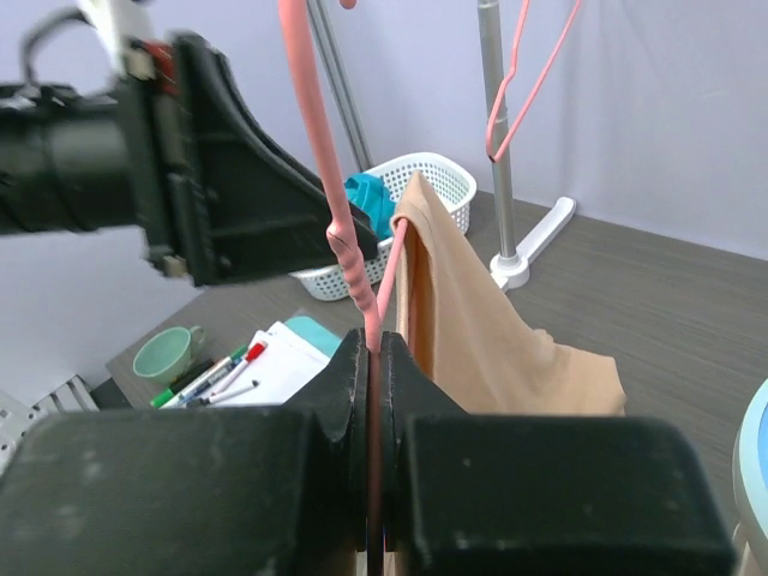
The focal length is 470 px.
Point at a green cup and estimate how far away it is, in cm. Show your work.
Position in the image: (163, 359)
Edge pixels: (144, 378), (196, 326)
Span in pixels = sqrt((196 - 144)^2 + (378 - 326)^2) = 74 px
Physical span: about 10.7 cm
Depth = focal length * physical span / span in pixels = 470 * 10.7 / 74 = 68.0 cm
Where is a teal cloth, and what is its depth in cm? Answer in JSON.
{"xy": [366, 191], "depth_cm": 76.0}
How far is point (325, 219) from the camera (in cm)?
21.4
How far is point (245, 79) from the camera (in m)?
0.854
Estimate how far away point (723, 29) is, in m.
0.510
